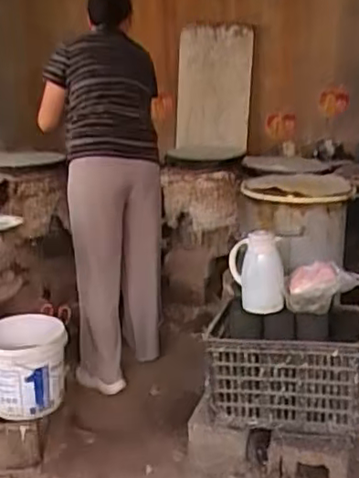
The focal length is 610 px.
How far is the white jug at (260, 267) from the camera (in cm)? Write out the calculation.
Opposite edges: (253, 231), (262, 314)
Actual size ≈ 24.5 cm
Size in pixels = √((262 - 253)² + (314 - 231)²) = 83 px
Depth = focal length · actual size / size in pixels = 610 · 24.5 / 83 = 180.1 cm
